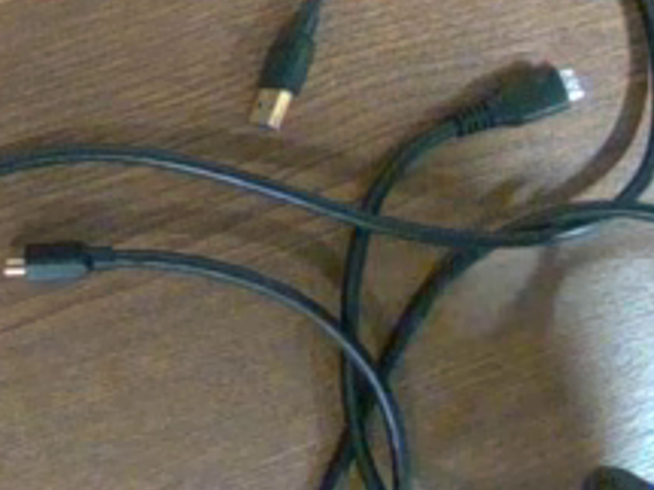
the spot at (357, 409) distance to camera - 0.334 m
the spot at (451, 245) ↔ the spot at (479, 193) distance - 0.025 m
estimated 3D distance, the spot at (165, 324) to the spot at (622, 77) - 0.180 m
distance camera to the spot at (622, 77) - 0.367 m
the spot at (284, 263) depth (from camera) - 0.331 m
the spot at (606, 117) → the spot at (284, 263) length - 0.125 m
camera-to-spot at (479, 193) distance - 0.351 m
